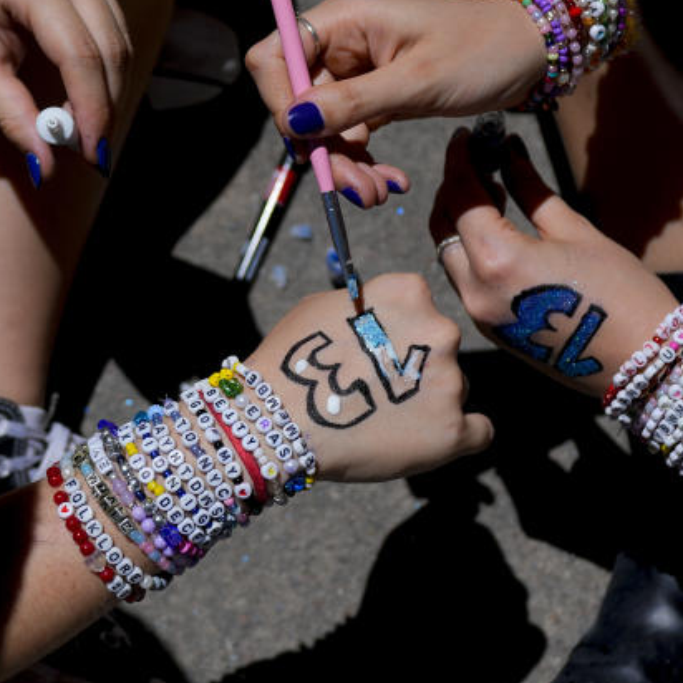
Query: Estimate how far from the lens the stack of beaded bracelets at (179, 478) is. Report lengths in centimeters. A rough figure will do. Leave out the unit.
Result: 67
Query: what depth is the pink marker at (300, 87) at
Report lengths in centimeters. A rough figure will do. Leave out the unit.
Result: 67
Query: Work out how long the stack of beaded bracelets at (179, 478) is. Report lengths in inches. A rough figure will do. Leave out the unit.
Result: 4
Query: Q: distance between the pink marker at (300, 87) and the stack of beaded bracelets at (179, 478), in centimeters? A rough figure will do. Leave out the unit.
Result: 17
